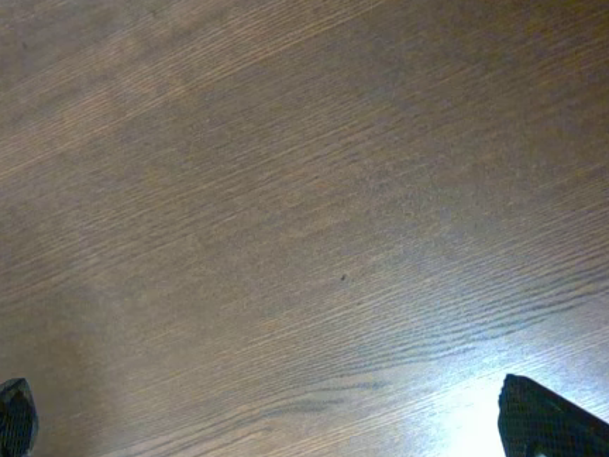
Operator: How far are the spot at 582,285 and the spot at 516,237 from each other? Use cm.
Robot: 6.2
Operator: Distance of the spot at 440,353 from the lens? Use cm.
Robot: 36.8
Operator: Less than 85 cm between the lens and the spot at 516,237? True or false?
Robot: true
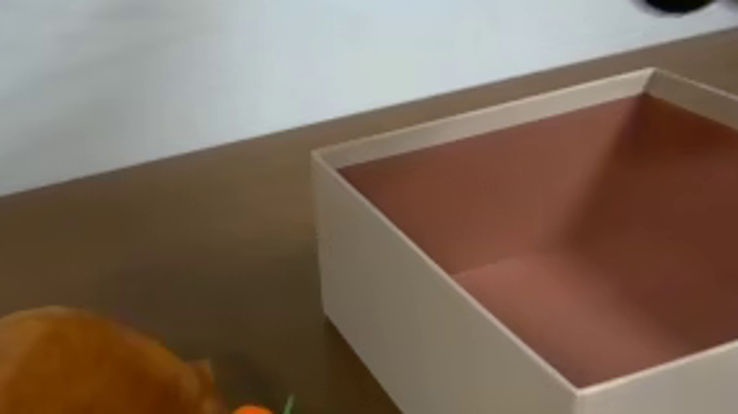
Operator: How far are the spot at 501,50 and the spot at 177,322 from each other? Use cm.
Robot: 39.6
Operator: Distance of the spot at 555,348 from the lens? Use cm.
Robot: 41.0
Operator: Less than 110 cm between the lens and the spot at 524,179? True or false?
Robot: true
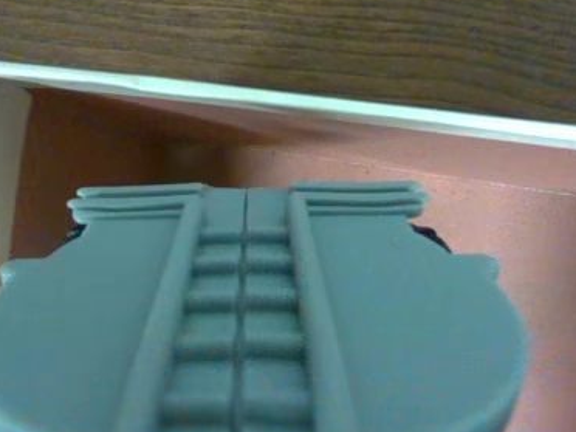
Operator: How far are the spot at 254,85 and the spot at 200,154 from each other? Use cm.
Robot: 3.0
Operator: Distance of the spot at 254,27 from the lens? Use cm.
Robot: 17.2
Operator: Less than 3 cm between the lens and the spot at 2,324? True or false?
Robot: false
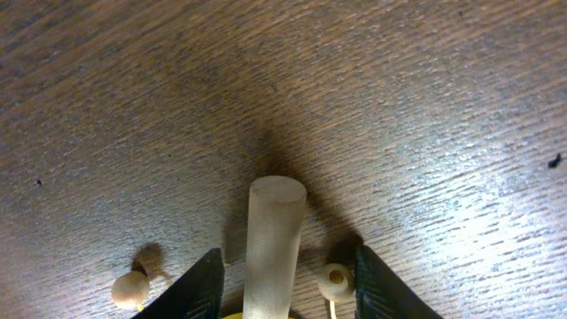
Operator: How far are the spot at 438,262 and the spot at 509,97 from each other? Use cm.
Robot: 5.6
Operator: Distance of the spot at 290,14 from the lens? Use cm.
Robot: 7.5
Operator: Less than 13 cm between the lens and the spot at 433,30? True or false?
Robot: true
